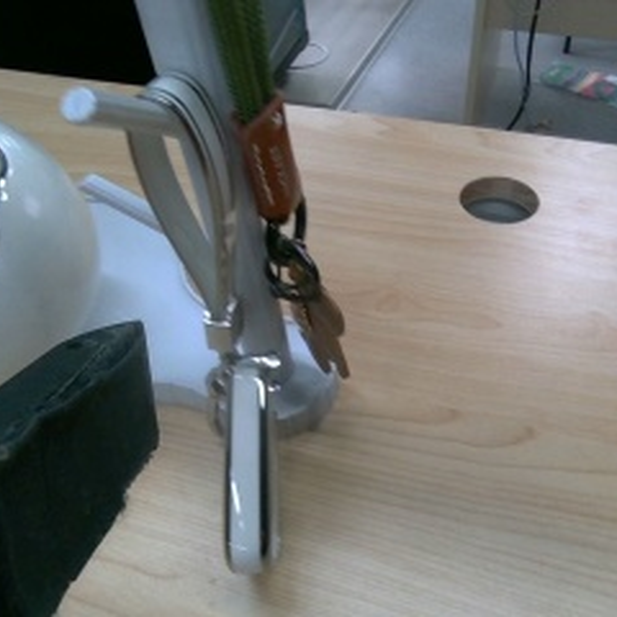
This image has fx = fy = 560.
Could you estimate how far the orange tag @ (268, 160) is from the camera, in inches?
6.4 in from the camera.

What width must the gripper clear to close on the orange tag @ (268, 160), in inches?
The orange tag @ (268, 160): about 0.6 in.

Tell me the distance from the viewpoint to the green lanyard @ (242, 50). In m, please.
It's roughly 0.140 m from the lens.

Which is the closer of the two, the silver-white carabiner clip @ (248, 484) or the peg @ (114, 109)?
The peg is closest.

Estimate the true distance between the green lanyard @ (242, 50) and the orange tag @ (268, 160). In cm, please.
Straight line: 3.1 cm.

